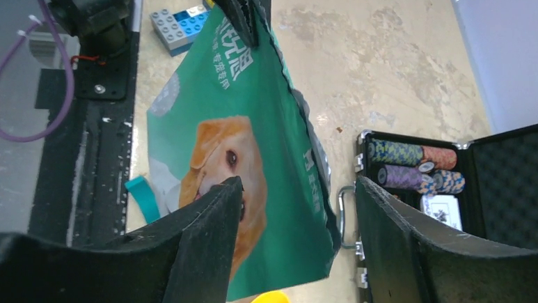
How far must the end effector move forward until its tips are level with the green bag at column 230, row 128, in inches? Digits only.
2.6
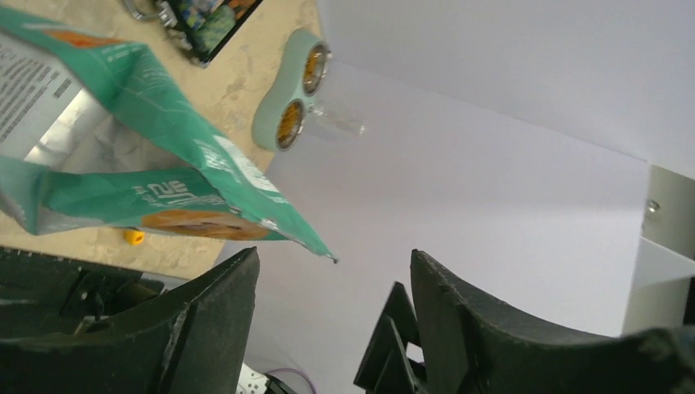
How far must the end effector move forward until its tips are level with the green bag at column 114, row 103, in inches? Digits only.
4.7
